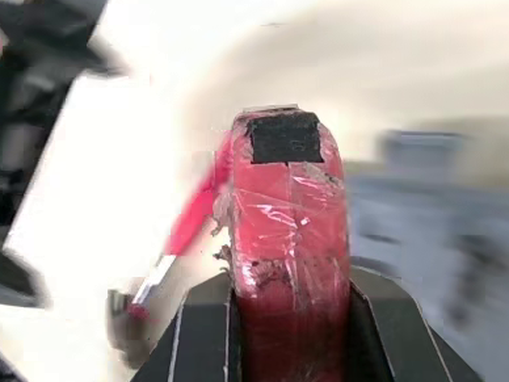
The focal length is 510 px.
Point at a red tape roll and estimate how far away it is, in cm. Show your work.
Location: (282, 223)
Edge pixels: (231, 265), (348, 262)
Span in pixels = sqrt((348 - 231)**2 + (265 - 262)**2) = 117 px
Physical span ~ 1.8 cm
Distance = focal length * physical span / span in pixels = 510 * 1.8 / 117 = 7.8 cm
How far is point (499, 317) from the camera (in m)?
0.18
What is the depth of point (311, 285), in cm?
7.7
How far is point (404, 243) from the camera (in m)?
0.22
